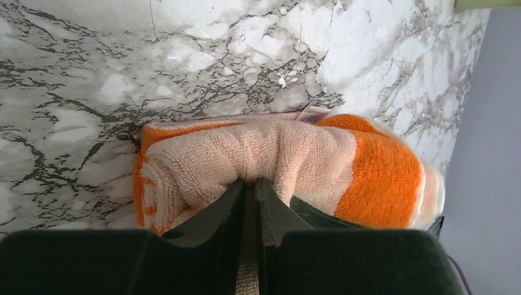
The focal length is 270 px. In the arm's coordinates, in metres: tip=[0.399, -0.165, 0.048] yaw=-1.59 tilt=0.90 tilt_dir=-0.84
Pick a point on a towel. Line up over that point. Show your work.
Towel: pixel (337, 163)
Going straight down, the gripper lands at: (215, 167)
Error right in the picture ≈ 0.044 m
Error up in the picture ≈ 0.009 m
Picture right, in the arm's axes = (cos(yaw), sin(yaw)) = (cos(-1.59), sin(-1.59)) = (-0.019, -1.000)
Picture up, in the arm's axes = (-sin(yaw), cos(yaw)) = (1.000, -0.019)
Move = error right × picture right + error up × picture up = 0.044 × (-0.019, -1.000) + 0.009 × (1.000, -0.019) = (0.008, -0.044) m
New position = tip + move = (0.399, -0.165) + (0.008, -0.044) = (0.407, -0.209) m
Distance to move = √(0.008² + (-0.044)²) = 0.045 m
Lined up already (within 0.02 m)? 0.045 ≥ 0.02, so no
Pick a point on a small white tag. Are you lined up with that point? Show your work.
Small white tag: pixel (313, 114)
Going straight down, the gripper lands at: (215, 167)
Error right in the picture ≈ 0.100 m
Error up in the picture ≈ 0.023 m
Picture right, in the arm's axes = (cos(yaw), sin(yaw)) = (cos(-1.59), sin(-1.59)) = (-0.019, -1.000)
Picture up, in the arm's axes = (-sin(yaw), cos(yaw)) = (1.000, -0.019)
Move = error right × picture right + error up × picture up = 0.100 × (-0.019, -1.000) + 0.023 × (1.000, -0.019) = (0.021, -0.100) m
New position = tip + move = (0.399, -0.165) + (0.021, -0.100) = (0.420, -0.265) m
Distance to move = √(0.021² + (-0.100)²) = 0.102 m
Lined up (within 0.02 m)? 0.102 ≥ 0.02, so no
